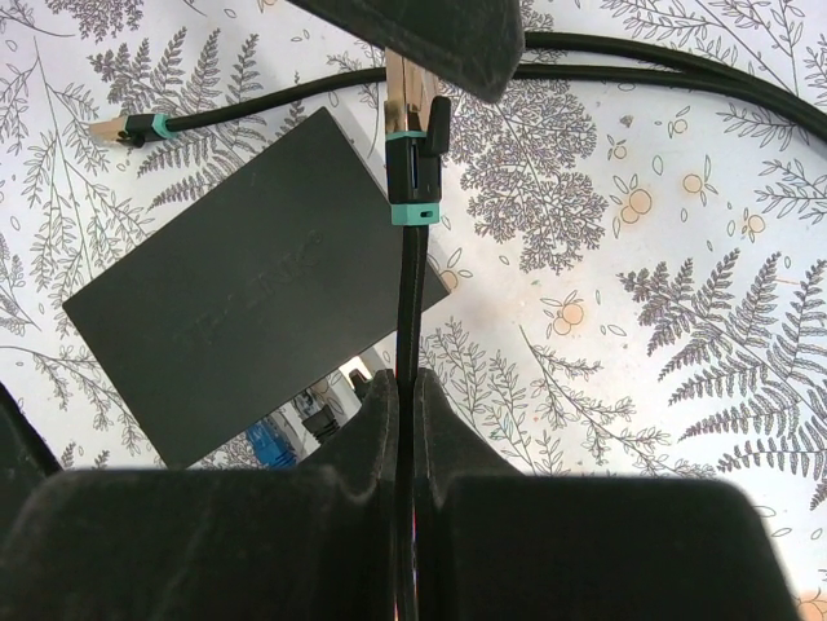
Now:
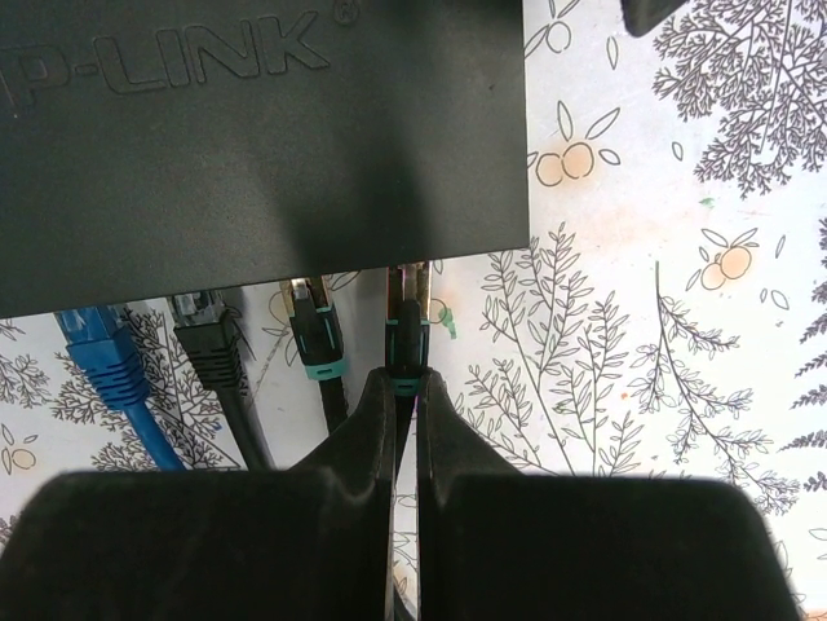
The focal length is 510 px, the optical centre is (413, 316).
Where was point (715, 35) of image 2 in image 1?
[499, 198]
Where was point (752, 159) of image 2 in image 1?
[553, 252]
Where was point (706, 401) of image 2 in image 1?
[599, 412]
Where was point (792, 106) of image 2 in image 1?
[562, 219]
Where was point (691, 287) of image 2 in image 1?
[550, 336]
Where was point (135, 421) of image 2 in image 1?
hidden
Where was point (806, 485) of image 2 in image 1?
[720, 467]
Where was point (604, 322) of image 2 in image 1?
[501, 371]
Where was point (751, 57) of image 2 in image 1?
[525, 202]
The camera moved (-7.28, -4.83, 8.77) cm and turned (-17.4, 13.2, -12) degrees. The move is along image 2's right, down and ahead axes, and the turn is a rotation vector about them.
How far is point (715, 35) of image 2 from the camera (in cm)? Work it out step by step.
Same point in image 1: (499, 198)
Lens distortion: small
Without the rotation = (499, 198) rotated by (17.4, -13.2, 12) degrees = (426, 32)
Parallax in x = 426 − 715 = -289 px
Pixels from centre = 426 − 413 = 13 px
Depth = (focal length × move right − pixels from centre × move ahead) ÷ parallax = (510 × (-7.28) − 13 × 8.77) ÷ (-289) = (-3712.8 − 114.01) ÷ (-289) = -3826.81 ÷ (-289) = 13.2 cm
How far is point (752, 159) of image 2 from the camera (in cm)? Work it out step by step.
Same point in image 1: (553, 252)
Lens distortion: small
Without the rotation = (553, 252) rotated by (17.4, -13.2, 12) degrees = (466, 110)
Parallax in x = 466 − 752 = -286 px
Pixels from centre = 466 − 413 = 53 px
Depth = (focal length × move right − pixels from centre × move ahead) ÷ parallax = (510 × (-7.28) − 53 × 8.77) ÷ (-286) = (-3712.8 − 464.81) ÷ (-286) = -4177.61 ÷ (-286) = 14.6 cm
